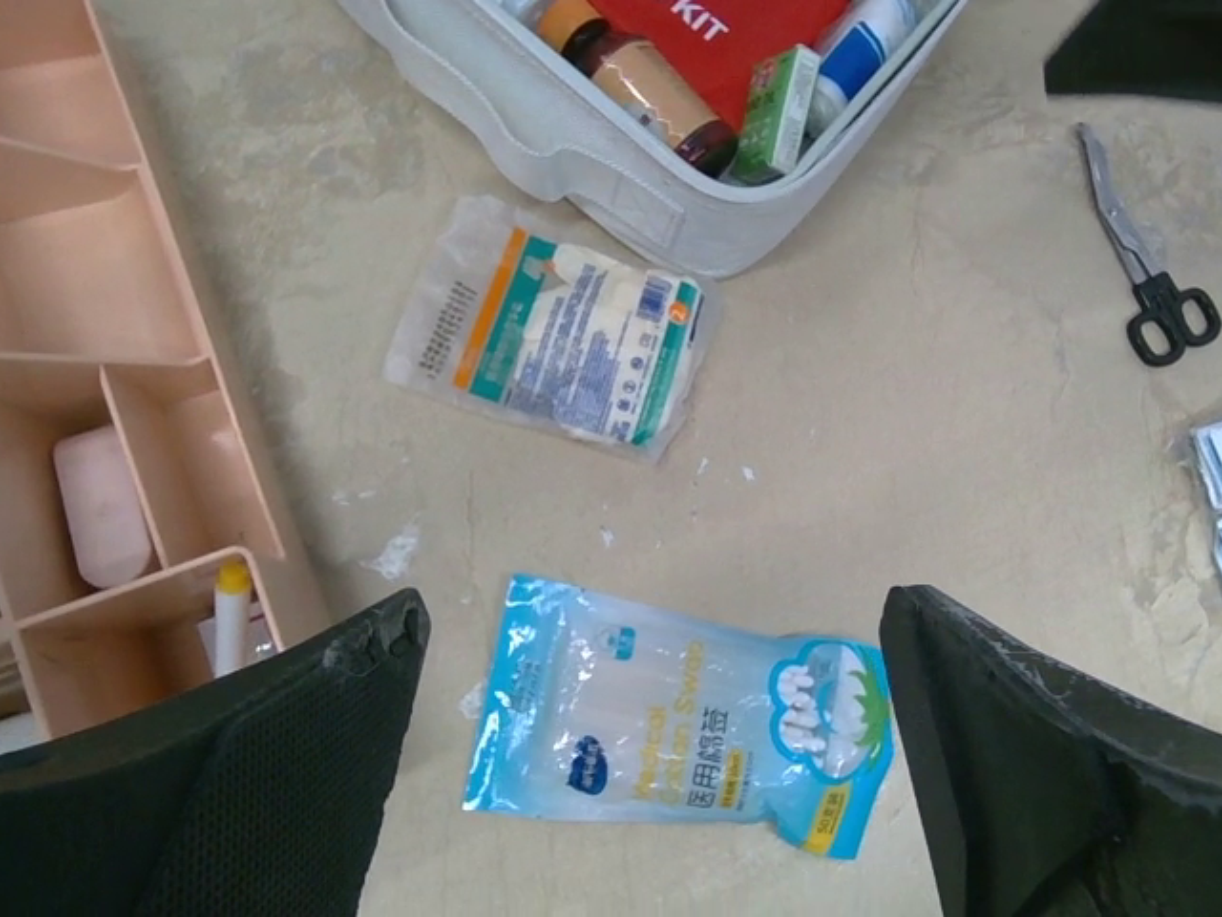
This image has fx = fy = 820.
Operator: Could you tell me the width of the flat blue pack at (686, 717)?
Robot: 0.081 m.
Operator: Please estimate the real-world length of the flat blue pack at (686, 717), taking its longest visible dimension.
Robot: 0.175 m.
